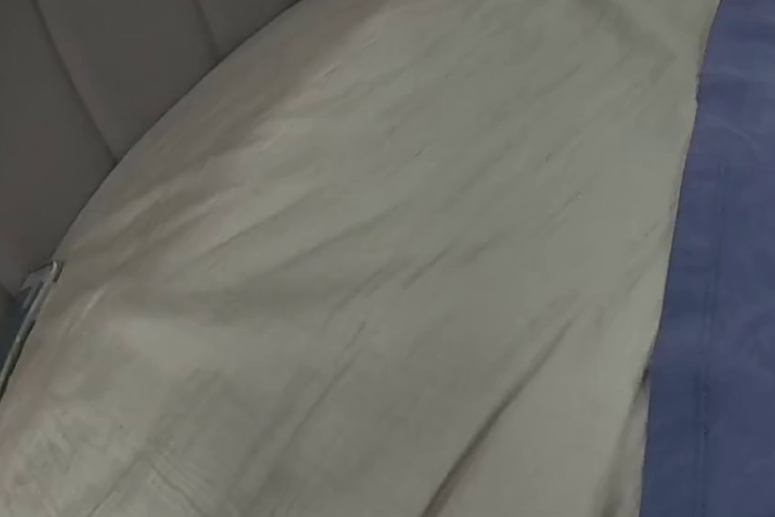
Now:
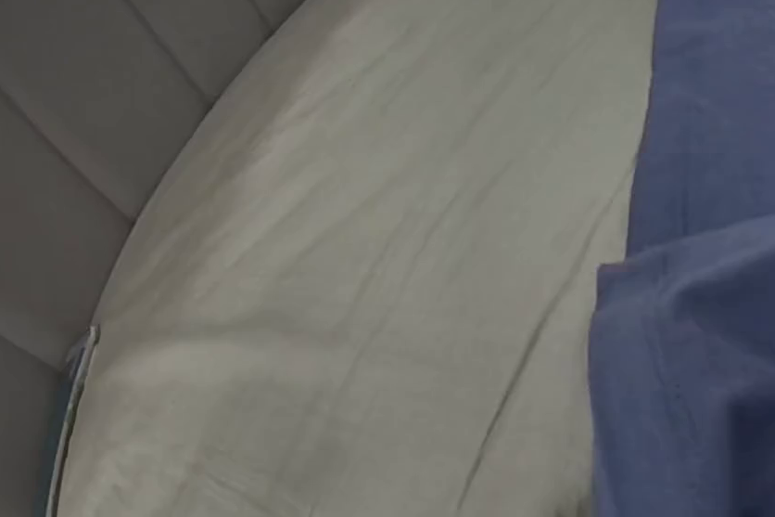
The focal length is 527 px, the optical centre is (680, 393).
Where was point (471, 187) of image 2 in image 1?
[463, 245]
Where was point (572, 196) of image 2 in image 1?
[558, 283]
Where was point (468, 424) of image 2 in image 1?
[426, 489]
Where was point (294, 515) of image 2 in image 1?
out of view
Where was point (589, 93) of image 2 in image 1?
[592, 175]
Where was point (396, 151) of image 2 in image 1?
[395, 182]
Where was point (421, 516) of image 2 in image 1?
out of view
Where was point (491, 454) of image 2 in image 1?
out of view
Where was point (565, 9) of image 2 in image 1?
[587, 75]
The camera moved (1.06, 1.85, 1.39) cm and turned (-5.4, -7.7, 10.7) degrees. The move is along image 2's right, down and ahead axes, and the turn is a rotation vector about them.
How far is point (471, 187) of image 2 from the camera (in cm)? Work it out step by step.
Same point in image 1: (463, 245)
Lens distortion: too large to triangulate
Depth ~ 19.5 cm
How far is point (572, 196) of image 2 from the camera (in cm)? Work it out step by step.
Same point in image 1: (558, 283)
Lens distortion: too large to triangulate
Depth ~ 18.1 cm
